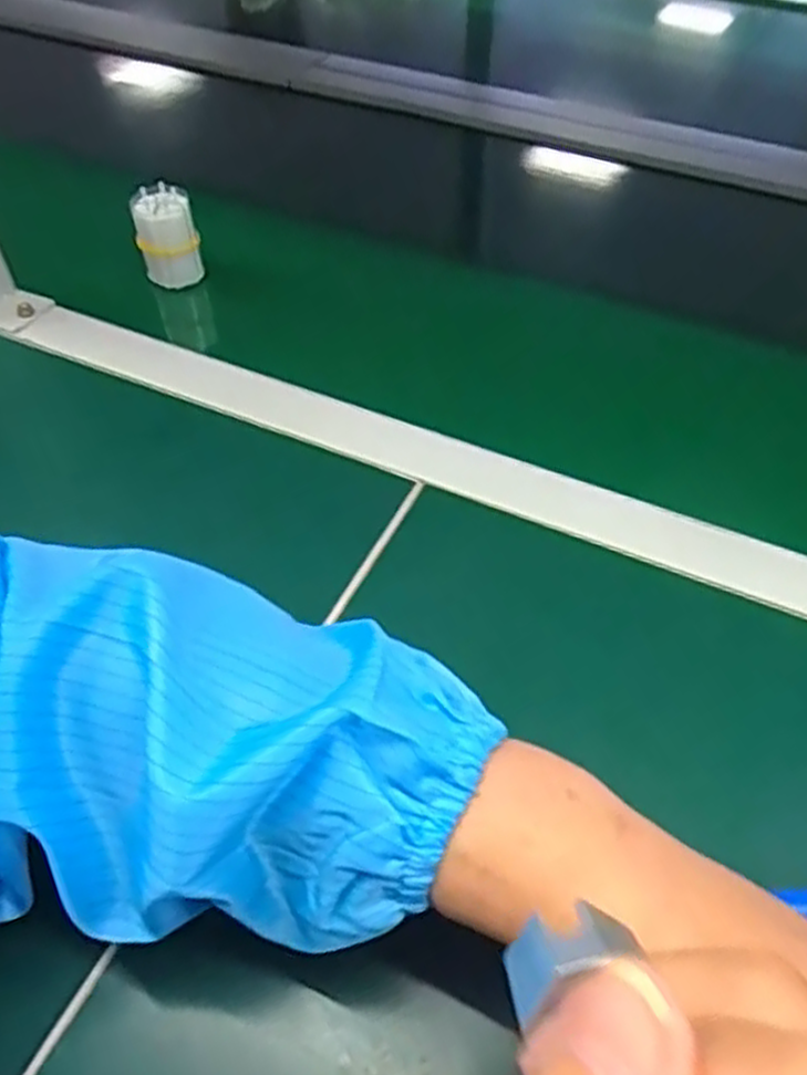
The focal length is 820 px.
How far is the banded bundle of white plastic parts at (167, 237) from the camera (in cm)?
56.8
